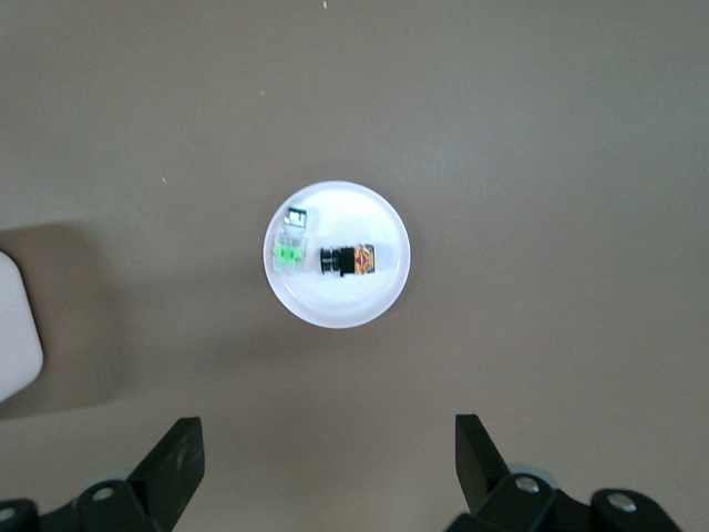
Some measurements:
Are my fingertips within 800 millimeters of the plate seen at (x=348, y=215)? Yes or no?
Yes

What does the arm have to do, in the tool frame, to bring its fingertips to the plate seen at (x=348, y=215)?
Right by 3 millimeters, up by 81 millimeters, forward by 393 millimeters

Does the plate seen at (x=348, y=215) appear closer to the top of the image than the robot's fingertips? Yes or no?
Yes

